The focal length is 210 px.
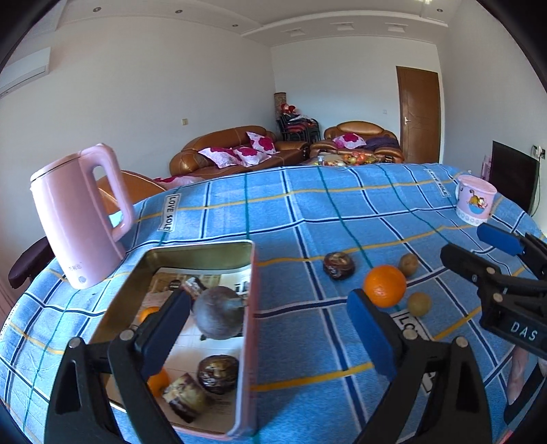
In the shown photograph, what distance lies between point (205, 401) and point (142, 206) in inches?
16.42

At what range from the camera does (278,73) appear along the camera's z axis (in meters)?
3.577

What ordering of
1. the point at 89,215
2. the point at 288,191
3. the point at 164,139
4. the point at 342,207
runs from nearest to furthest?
1. the point at 89,215
2. the point at 342,207
3. the point at 288,191
4. the point at 164,139

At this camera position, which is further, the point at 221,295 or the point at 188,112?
the point at 188,112

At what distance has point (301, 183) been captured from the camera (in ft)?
1.303

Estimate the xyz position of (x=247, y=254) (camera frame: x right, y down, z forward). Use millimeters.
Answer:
(-24, 25, 248)

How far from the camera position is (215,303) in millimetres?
160

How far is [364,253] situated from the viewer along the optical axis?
0.854ft

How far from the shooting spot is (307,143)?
3.397 m

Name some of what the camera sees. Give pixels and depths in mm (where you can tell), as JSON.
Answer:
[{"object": "tin tray", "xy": [202, 251], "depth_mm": 250}, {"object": "pink kettle", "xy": [77, 215]}, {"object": "dark purple round fruit", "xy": [219, 316], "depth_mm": 156}]

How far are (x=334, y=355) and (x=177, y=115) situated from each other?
9.443 feet

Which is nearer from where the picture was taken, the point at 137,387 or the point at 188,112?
the point at 137,387

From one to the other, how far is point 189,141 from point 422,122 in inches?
164.31

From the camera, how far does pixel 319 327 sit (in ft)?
0.586

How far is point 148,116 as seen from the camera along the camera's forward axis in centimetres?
187.0

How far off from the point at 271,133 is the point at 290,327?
392.9 cm

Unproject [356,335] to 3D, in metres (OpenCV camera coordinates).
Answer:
(0.081, 0.093, 0.162)

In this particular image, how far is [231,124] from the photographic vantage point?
302.3cm
